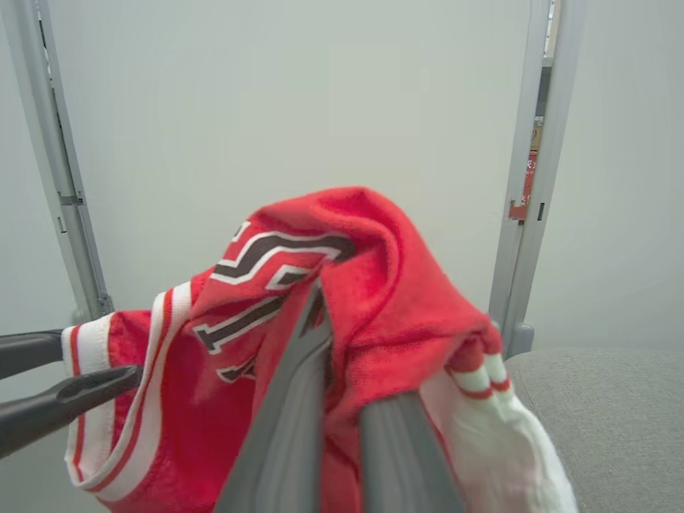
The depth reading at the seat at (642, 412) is 36 centimeters.
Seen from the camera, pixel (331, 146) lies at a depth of 70 centimeters.
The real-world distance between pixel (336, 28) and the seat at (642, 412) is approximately 71 centimeters.
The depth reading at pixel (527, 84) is 63 centimeters.
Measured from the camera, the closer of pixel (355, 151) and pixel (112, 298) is pixel (355, 151).
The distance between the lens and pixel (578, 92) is 62 centimeters.
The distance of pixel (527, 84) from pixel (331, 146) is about 37 centimeters.
